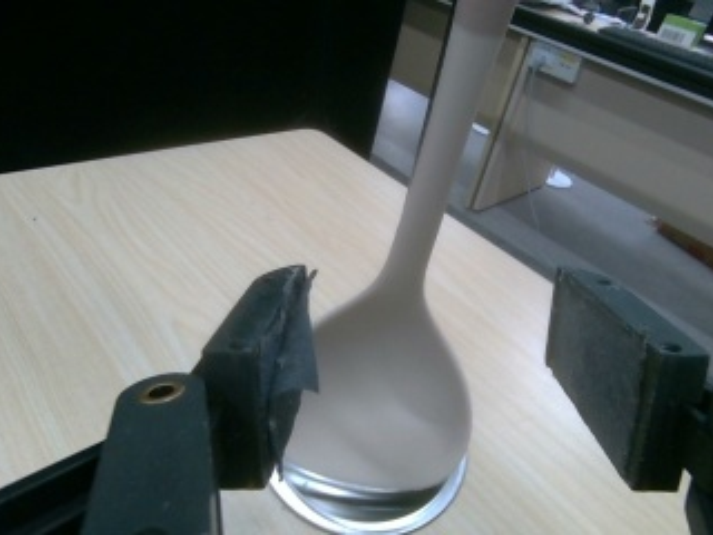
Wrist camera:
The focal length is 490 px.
Question: point (493, 119) further than 88 cm from cam
Reply YES or NO.
Answer: YES

Question: What's the distance to point (223, 382) from the camera position?
Answer: 7.2 cm

Question: So how far away from us is point (96, 433) in this picture?
Answer: 31.6 cm

Question: Could you check if point (161, 83) is closer to the camera than 200 cm? Reply YES or NO.
Answer: YES

Question: whats closer to the camera point (384, 34) or point (513, 183)
Answer: point (384, 34)

